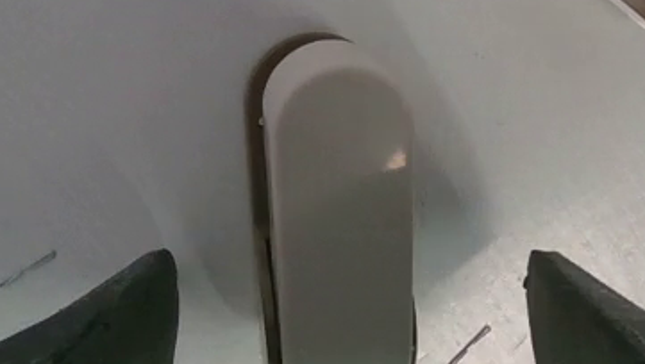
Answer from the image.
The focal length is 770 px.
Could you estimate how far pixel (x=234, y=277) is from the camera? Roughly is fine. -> 157mm.
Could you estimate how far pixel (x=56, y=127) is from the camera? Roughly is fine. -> 147mm.
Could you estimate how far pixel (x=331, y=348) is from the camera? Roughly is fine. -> 126mm.
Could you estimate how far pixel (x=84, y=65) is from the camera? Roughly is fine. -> 146mm.
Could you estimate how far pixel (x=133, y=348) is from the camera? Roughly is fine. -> 119mm.
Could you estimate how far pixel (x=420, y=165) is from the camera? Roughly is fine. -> 157mm.
